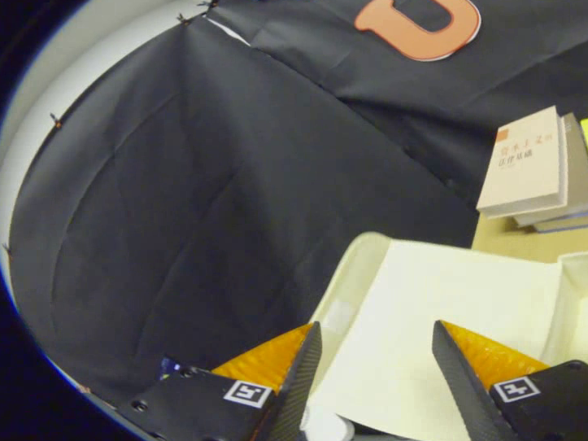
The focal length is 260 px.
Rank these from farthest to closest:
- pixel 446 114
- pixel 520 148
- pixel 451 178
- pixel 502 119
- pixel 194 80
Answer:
pixel 451 178 → pixel 194 80 → pixel 446 114 → pixel 502 119 → pixel 520 148

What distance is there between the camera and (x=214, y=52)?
0.758 m

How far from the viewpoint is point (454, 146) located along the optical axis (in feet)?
2.372

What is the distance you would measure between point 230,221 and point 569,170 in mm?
784

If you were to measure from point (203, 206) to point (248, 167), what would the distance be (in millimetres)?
178

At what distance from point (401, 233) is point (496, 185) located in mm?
422

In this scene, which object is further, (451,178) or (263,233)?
(451,178)

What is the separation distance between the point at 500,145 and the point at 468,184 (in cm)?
40.8

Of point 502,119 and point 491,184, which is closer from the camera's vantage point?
point 491,184

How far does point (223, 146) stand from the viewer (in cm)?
73.1

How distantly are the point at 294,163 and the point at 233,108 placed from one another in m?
0.296

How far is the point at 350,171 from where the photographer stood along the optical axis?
0.783 metres

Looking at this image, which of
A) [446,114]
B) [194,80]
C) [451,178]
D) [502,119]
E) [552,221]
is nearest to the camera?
[552,221]

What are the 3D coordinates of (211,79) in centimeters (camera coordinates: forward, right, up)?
(74.8, -33.6, 52.8)

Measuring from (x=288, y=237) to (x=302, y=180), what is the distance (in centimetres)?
19.0

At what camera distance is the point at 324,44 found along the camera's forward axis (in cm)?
68.0

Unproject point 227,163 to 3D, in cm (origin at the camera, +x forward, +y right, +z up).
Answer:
(72.7, -20.1, 18.0)

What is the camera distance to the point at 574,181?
23.0cm

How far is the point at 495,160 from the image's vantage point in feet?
1.388

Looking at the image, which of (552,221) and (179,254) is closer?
(552,221)

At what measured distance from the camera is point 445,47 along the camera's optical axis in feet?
1.529

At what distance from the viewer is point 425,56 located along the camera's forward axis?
52.8cm

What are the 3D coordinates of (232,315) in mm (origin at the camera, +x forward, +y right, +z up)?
(665, -188, -289)
